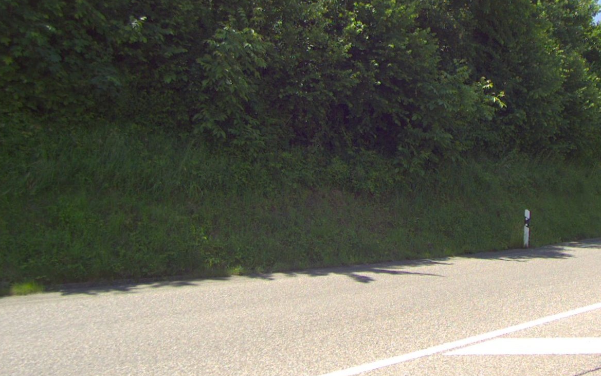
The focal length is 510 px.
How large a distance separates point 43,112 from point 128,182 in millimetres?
2554

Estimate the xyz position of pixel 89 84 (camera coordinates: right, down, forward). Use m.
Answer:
(-4.58, -2.17, 11.22)

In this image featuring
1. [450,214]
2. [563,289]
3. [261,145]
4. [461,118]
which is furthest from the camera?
[461,118]

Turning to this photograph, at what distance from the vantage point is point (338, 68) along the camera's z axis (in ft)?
41.4

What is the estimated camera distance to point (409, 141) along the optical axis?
14714 millimetres

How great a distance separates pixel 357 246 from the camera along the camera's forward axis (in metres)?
11.3

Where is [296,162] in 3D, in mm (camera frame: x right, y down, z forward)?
(-80, -611, 12491)

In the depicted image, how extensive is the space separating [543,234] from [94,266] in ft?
42.4

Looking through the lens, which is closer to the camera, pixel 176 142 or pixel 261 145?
pixel 176 142

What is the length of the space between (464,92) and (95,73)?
9818 millimetres

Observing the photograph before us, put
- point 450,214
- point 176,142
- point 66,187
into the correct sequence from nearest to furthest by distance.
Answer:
point 66,187
point 176,142
point 450,214

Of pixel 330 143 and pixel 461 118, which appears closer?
pixel 330 143

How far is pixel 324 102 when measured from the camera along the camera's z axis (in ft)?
43.5

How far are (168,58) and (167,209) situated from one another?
12.7 feet

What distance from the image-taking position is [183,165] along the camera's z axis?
10.3 m

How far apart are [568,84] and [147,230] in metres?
21.3

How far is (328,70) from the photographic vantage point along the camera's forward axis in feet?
42.8

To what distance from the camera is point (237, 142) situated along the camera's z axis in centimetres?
1173

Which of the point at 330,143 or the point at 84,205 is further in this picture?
the point at 330,143

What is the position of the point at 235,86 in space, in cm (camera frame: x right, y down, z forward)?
(-139, -211, 1096)

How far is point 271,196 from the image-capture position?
37.1 feet

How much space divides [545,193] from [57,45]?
55.9 ft

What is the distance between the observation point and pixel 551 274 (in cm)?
847
